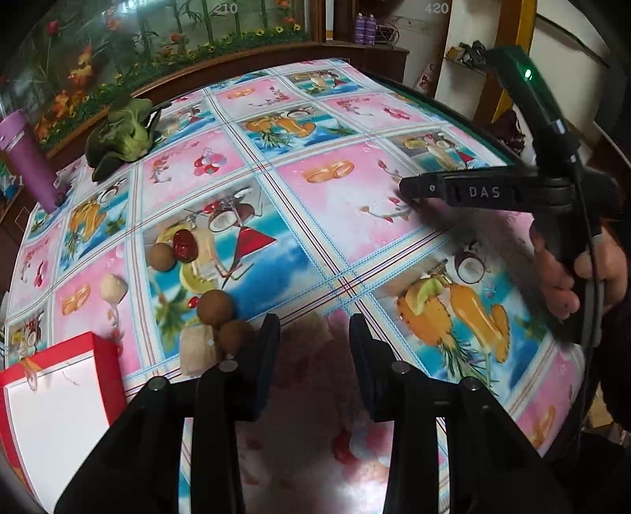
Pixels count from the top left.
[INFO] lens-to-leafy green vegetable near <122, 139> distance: 0.219 m.
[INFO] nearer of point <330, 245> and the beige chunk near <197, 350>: The beige chunk near <197, 350>.
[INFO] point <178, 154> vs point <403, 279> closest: Point <403, 279>.
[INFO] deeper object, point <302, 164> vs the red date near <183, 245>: Point <302, 164>.
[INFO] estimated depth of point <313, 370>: 0.129 m.
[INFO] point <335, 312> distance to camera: 0.149 m.
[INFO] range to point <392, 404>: 0.065 m.
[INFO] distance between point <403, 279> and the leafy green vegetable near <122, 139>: 0.368 m.
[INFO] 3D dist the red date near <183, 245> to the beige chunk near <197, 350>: 0.083 m.
